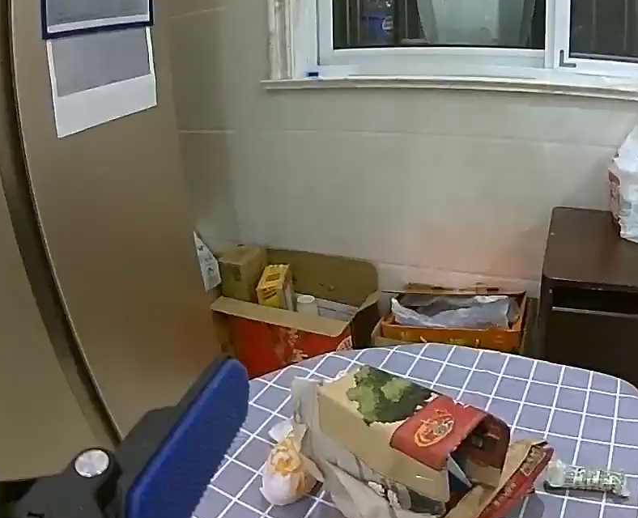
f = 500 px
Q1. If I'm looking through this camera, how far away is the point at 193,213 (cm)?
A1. Looks like 181.7 cm.

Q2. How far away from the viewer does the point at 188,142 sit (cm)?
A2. The camera is 169.9 cm from the point at 188,142.

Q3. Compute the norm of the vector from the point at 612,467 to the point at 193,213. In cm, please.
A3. The distance is about 165.7 cm.

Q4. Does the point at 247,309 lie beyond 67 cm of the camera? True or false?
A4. true

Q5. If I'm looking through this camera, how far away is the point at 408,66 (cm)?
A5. The camera is 131.8 cm from the point at 408,66.

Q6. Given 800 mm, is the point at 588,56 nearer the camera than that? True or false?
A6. false

